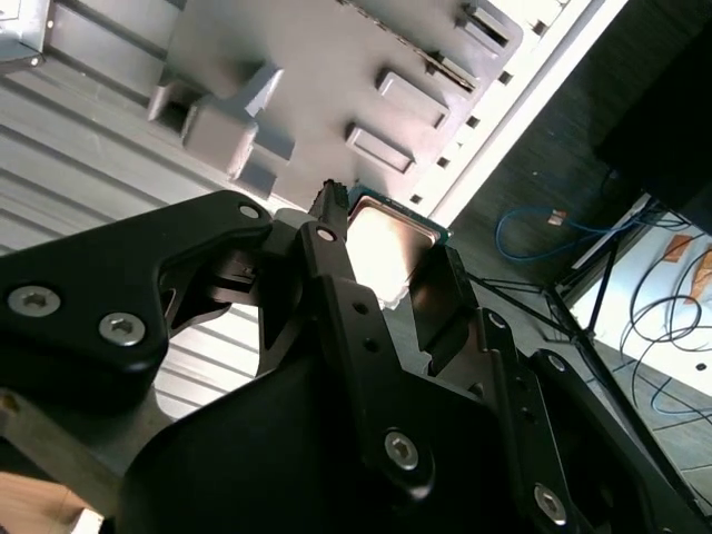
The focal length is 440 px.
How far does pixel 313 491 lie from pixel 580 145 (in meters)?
1.396

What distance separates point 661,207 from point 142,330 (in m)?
1.326

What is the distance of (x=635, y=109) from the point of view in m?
1.175

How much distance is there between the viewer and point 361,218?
143 millimetres

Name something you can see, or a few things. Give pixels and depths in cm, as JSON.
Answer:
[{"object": "parts tray", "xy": [312, 68], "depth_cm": 32.8}, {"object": "cpu", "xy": [393, 248], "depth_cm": 15.0}]

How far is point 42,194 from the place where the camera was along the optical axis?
38.5 centimetres

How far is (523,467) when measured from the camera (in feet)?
0.243

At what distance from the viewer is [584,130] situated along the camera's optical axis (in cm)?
122.0

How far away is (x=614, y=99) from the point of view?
1.174 meters

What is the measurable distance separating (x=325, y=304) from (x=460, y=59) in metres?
0.300

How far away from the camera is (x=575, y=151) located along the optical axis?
4.110ft

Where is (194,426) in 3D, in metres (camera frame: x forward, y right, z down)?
(0.062, -0.023, 0.023)

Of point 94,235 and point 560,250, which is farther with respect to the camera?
point 560,250

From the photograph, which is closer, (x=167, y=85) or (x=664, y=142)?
(x=167, y=85)

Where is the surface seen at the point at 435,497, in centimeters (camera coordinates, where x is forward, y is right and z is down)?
(6.6, 1.2, 3.6)

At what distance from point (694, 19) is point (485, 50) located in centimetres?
115.0

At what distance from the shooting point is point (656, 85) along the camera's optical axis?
45.00 inches

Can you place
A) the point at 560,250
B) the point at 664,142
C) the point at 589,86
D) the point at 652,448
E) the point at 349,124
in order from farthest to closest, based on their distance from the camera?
the point at 560,250
the point at 589,86
the point at 664,142
the point at 652,448
the point at 349,124
